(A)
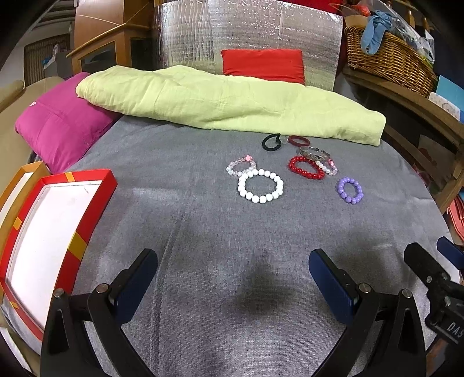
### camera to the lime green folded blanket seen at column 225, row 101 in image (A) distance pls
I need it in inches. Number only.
14.1

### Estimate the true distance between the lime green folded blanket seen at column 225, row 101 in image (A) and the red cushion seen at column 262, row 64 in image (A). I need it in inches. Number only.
22.0

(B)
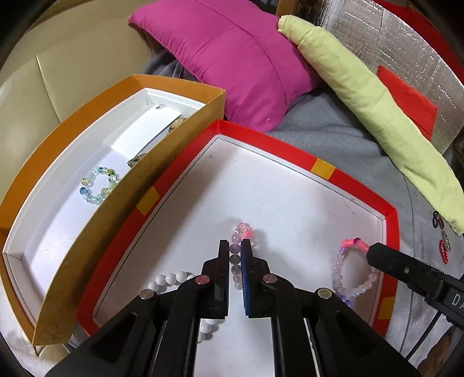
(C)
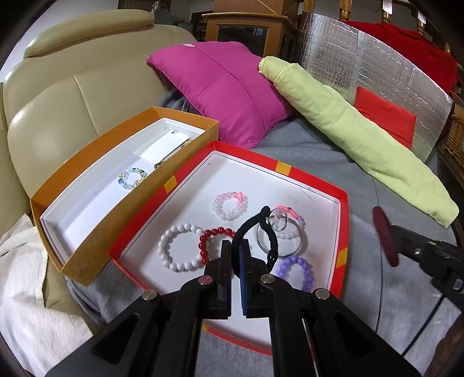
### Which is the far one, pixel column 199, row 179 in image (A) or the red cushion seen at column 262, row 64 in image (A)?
red cushion seen at column 262, row 64 in image (A)

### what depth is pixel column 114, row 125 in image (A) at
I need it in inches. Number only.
15.4

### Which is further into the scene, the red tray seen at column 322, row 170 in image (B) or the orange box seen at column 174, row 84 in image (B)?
orange box

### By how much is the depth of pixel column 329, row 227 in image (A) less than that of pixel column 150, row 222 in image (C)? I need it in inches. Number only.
1.5

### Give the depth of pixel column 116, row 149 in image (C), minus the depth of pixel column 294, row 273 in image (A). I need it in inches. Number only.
4.9

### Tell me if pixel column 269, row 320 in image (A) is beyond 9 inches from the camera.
No

